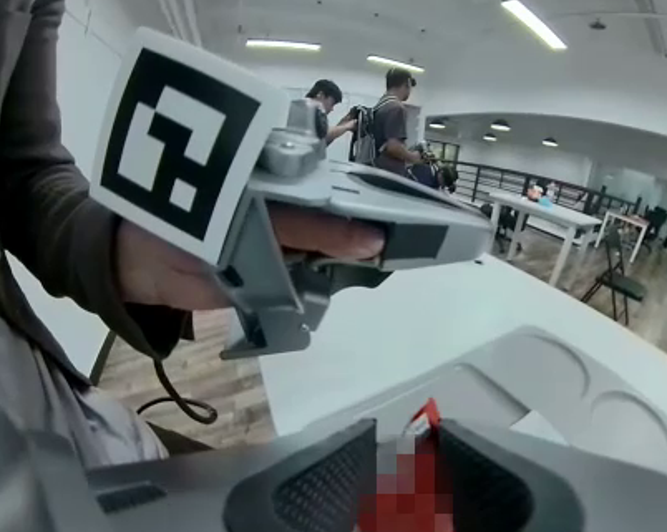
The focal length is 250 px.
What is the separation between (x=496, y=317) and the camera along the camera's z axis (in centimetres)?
36.1

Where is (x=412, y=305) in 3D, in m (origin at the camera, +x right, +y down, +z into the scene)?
(0.134, 0.069, 0.414)

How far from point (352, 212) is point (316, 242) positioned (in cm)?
2.4

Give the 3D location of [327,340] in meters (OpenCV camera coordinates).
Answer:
(-0.011, 0.106, 0.355)

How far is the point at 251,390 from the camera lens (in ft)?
3.906

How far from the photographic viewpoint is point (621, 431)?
77 millimetres

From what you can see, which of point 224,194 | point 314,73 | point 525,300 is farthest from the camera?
point 314,73

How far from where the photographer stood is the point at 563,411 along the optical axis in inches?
4.36

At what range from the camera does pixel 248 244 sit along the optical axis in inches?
4.71

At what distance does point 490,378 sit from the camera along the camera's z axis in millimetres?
154

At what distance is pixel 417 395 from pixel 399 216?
12.6 centimetres

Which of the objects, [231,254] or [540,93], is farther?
[540,93]

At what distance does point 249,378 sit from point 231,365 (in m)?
0.164

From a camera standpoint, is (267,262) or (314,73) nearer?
(267,262)

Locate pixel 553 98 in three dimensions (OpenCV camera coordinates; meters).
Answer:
(3.492, -3.120, 2.860)

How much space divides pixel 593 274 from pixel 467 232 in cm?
370.7

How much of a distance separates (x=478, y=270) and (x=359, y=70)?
6046mm

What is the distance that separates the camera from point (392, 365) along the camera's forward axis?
298 millimetres

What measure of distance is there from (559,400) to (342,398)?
21.8 cm

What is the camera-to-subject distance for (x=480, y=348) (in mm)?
185

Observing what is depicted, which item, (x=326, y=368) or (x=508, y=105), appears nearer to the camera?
(x=326, y=368)

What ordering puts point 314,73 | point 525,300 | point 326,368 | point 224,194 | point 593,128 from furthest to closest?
point 314,73 → point 593,128 → point 525,300 → point 326,368 → point 224,194

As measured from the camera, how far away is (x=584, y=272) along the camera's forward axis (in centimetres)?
211.5
